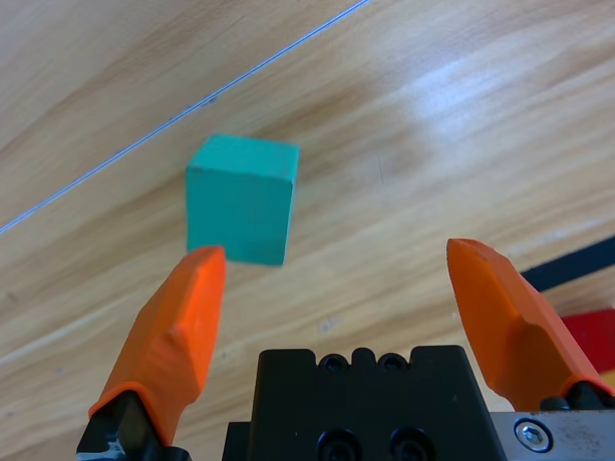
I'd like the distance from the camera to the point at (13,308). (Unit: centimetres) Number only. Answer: 23.6
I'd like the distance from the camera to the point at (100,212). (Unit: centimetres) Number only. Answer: 20.1
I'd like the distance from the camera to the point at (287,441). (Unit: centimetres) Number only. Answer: 6.3
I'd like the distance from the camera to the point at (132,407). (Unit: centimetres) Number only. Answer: 7.8
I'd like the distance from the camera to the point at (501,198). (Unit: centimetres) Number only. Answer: 18.9
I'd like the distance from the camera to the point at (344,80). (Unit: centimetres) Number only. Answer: 16.5
